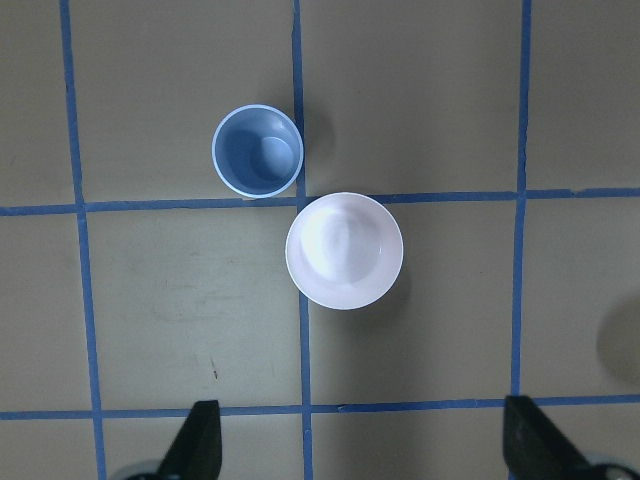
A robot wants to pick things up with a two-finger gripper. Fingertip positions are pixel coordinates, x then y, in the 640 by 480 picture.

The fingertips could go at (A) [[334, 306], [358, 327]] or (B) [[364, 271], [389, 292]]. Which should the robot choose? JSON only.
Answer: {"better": "B", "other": "finger_hits_object"}

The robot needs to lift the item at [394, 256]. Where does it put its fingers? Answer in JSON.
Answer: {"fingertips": [[369, 238], [409, 245]]}

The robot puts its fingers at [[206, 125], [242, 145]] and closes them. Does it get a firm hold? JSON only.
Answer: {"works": true}

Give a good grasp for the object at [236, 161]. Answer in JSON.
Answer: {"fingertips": [[240, 216], [258, 165]]}

